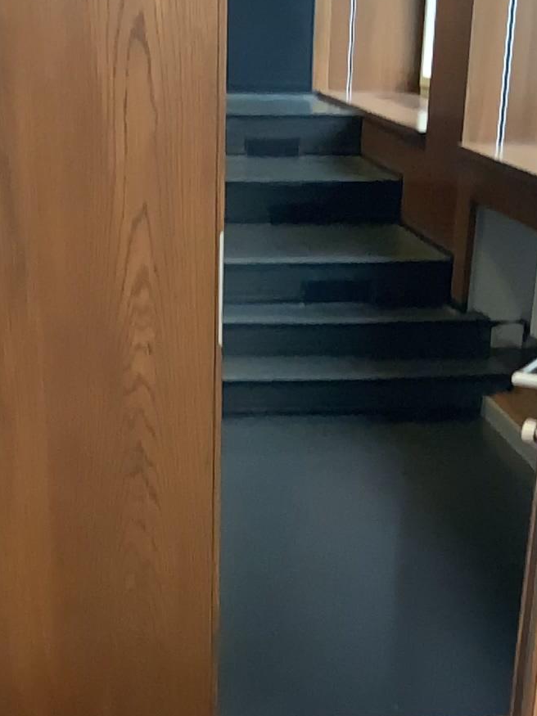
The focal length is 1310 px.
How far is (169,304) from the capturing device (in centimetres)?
249

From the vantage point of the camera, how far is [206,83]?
2.40m

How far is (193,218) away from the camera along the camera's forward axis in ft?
8.05

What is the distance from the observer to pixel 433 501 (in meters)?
4.00

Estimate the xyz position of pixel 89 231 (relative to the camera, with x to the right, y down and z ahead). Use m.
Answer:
(-0.33, -0.23, 2.43)

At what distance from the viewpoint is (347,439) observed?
461 cm

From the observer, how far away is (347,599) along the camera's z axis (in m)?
3.41

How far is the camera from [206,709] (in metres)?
2.72

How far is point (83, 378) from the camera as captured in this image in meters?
2.51

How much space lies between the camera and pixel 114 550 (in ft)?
8.56
